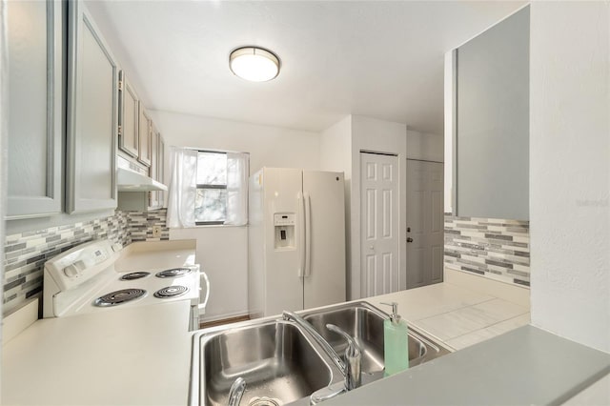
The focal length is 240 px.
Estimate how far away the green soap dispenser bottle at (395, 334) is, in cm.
83.0
